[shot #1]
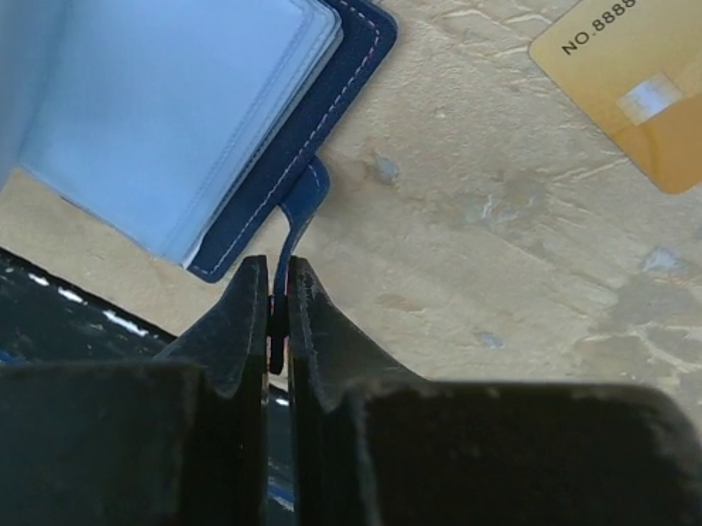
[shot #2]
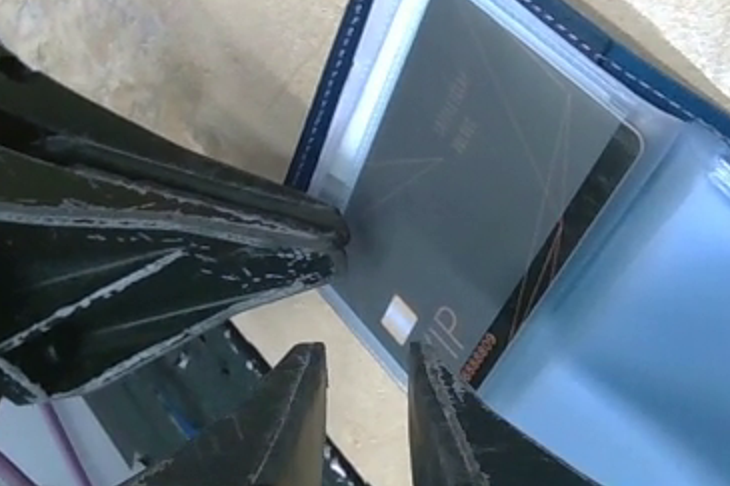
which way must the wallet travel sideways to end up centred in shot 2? left
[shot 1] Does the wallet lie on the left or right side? left
